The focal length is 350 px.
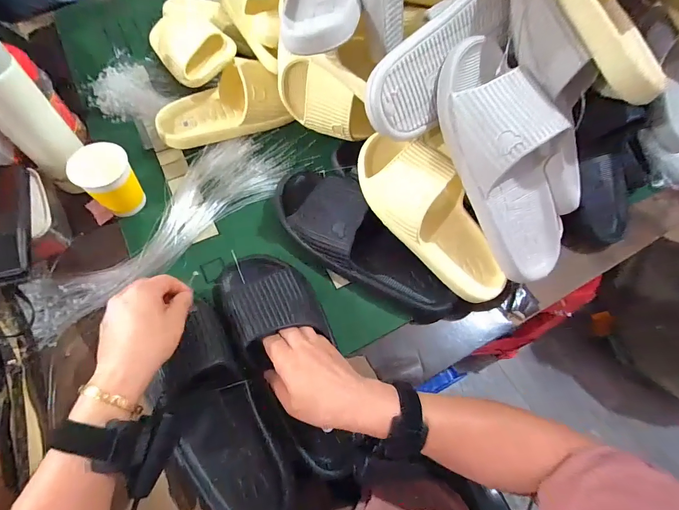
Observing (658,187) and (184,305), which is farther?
(658,187)

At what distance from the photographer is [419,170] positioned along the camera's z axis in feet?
1.354

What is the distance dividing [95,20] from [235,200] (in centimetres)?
52.3

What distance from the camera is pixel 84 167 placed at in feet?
1.436

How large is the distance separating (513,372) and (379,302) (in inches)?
33.48

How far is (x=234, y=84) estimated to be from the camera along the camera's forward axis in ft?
1.831

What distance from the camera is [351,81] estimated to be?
17.64 inches

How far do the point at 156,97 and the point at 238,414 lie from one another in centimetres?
53.1

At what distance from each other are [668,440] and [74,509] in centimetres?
142.1

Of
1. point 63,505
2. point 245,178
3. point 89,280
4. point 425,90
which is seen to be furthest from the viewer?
point 245,178

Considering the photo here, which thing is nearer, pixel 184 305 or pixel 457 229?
pixel 184 305

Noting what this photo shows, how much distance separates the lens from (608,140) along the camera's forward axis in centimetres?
49.3

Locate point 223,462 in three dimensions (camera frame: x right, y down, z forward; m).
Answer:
(-0.123, 0.220, 0.365)

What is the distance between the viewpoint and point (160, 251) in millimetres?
466

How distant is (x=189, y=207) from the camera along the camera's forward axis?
498 millimetres

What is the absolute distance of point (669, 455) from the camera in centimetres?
101.3

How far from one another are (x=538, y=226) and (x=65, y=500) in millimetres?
520

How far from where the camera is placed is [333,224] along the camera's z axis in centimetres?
45.9

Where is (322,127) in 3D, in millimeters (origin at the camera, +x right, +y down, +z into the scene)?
(-27, -188, 527)

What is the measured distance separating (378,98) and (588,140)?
334 millimetres

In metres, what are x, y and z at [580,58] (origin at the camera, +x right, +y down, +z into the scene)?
(0.239, -0.194, 0.361)

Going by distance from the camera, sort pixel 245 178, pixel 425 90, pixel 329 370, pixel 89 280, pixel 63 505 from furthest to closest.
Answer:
1. pixel 245 178
2. pixel 89 280
3. pixel 425 90
4. pixel 329 370
5. pixel 63 505

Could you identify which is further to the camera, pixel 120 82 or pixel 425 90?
pixel 120 82
